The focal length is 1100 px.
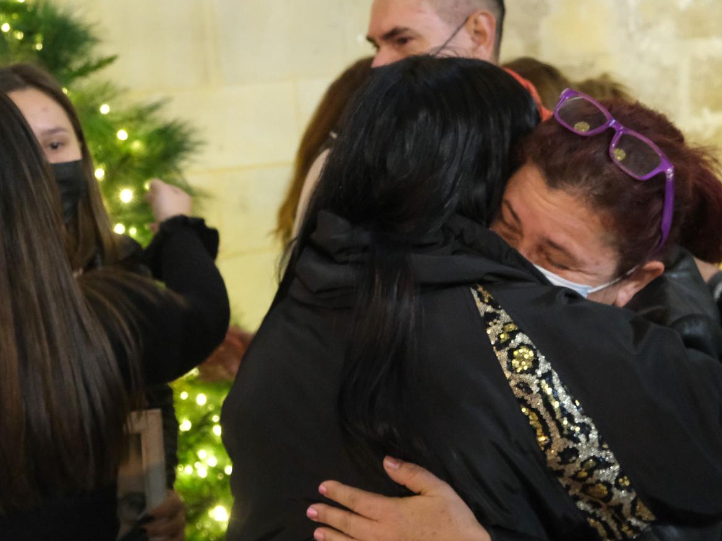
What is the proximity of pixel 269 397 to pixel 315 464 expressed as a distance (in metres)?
0.10

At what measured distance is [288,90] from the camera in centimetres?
421

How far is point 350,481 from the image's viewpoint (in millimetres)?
1344

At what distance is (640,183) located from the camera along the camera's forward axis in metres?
1.55

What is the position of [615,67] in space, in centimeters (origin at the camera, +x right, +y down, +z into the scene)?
(107, -86, 473)

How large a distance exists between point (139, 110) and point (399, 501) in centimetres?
210

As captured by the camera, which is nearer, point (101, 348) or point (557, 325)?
point (557, 325)

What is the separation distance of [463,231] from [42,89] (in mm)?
1460

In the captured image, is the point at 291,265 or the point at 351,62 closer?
the point at 291,265

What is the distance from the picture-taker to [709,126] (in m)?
4.96

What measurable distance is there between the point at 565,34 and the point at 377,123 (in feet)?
11.2

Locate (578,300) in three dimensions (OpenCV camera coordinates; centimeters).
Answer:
(26, 4, 133)

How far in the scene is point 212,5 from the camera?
4038 millimetres

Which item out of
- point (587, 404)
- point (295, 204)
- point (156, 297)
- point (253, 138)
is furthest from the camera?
point (253, 138)

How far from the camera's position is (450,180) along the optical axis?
1.41 m

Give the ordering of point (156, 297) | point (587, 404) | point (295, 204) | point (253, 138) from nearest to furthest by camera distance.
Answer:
1. point (587, 404)
2. point (156, 297)
3. point (295, 204)
4. point (253, 138)

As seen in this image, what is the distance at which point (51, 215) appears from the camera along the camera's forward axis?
1.66m

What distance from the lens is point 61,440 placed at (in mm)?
1605

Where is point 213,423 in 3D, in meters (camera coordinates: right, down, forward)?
(-0.39, 0.40, 2.88)

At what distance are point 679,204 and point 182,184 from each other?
5.89ft

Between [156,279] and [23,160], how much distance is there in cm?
81

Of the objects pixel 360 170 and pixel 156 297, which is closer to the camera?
pixel 360 170

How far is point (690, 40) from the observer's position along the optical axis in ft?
15.8
